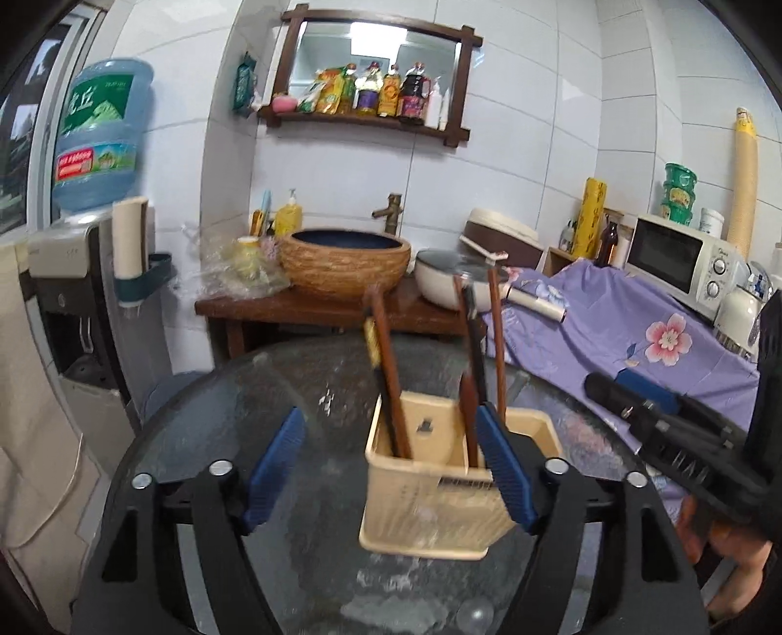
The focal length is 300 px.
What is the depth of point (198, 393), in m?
0.390
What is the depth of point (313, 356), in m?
0.542
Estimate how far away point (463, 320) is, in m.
0.214
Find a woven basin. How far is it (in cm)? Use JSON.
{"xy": [330, 263], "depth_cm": 70.5}
